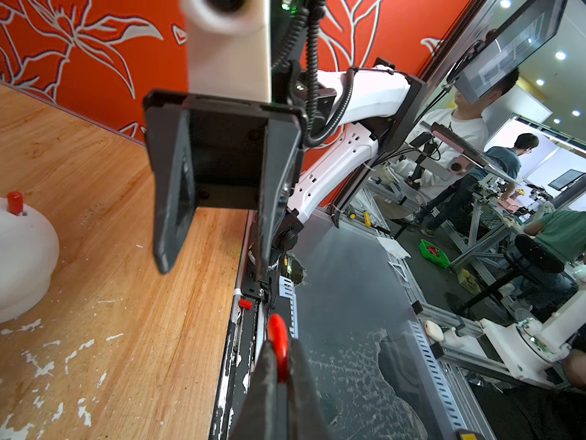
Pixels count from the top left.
What margin of depth does pixel x=16, y=205 have over pixel x=148, y=102? Answer: 106 millimetres.
Quick one: pixel x=119, y=74 or pixel x=301, y=308, which is farther out from the camera? Answer: Pixel x=119, y=74.
Could you estimate how far pixel x=339, y=240 is from the camera? Answer: 774 millimetres.
closest to cam between pixel x=325, y=218 and pixel x=95, y=229? Answer: Pixel x=95, y=229.
Please determine how far apart pixel x=339, y=240 and pixel x=16, y=205 are. Answer: 690 millimetres.
how far away is pixel x=95, y=229 from pixel x=301, y=308 Answer: 400 millimetres.
